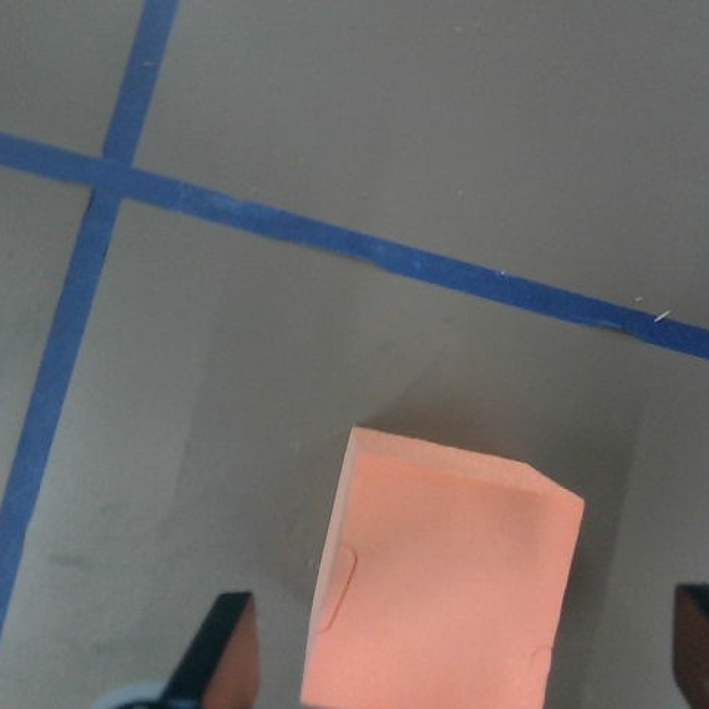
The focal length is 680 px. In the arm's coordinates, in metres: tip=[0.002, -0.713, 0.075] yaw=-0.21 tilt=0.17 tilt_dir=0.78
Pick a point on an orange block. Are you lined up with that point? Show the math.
Orange block: at (451, 545)
Where the gripper would land: (456, 597)
Gap right in the image ≈ -0.001 m
Gap up in the image ≈ 0.013 m
Image right, in the arm's axes = (cos(yaw), sin(yaw)) = (cos(-0.21), sin(-0.21)) = (0.978, -0.208)
Image up, in the arm's axes = (-sin(yaw), cos(yaw)) = (0.208, 0.978)
Move = gap right · image right + gap up · image up = -0.001 · (0.978, -0.208) + 0.013 · (0.208, 0.978) = (0.002, 0.013) m
Goal = tip + move = (0.002, -0.713) + (0.002, 0.013) = (0.004, -0.700) m
Distance to move = √(0.002² + 0.013²) = 0.013 m
Lined up (within 0.02 m)? 0.013 < 0.02, so yes
